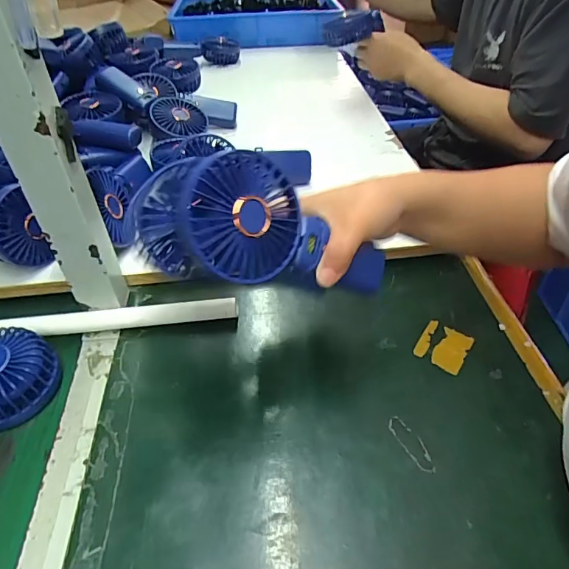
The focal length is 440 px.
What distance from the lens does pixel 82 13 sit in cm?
125.7

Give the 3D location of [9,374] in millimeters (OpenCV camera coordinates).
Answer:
(-230, 74, 380)

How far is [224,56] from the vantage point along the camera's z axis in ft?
3.184

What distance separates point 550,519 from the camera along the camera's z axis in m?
0.318

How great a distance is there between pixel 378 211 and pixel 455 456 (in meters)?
0.205

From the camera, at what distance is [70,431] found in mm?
381

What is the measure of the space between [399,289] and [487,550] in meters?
0.257

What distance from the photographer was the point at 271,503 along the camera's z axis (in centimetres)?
33.2

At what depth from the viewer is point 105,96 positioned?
646 mm

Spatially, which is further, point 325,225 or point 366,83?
point 366,83

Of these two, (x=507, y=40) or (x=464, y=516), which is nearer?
(x=464, y=516)

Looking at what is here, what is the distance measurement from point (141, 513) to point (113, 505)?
0.021 m

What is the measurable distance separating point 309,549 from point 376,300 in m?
0.249

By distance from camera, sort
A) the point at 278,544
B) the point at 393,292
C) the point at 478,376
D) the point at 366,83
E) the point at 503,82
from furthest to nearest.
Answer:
the point at 366,83 → the point at 503,82 → the point at 393,292 → the point at 478,376 → the point at 278,544

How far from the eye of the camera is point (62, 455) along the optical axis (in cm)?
36.6

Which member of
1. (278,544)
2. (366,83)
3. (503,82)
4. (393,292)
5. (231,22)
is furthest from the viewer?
(366,83)

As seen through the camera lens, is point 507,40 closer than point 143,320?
No

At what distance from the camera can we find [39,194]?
14.04 inches

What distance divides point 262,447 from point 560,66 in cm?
64.7

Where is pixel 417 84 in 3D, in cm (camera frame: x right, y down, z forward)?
(23.4, -35.2, 75.9)

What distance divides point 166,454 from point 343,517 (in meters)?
0.143

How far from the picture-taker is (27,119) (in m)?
0.312

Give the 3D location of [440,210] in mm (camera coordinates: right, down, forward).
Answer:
(134, -64, 374)
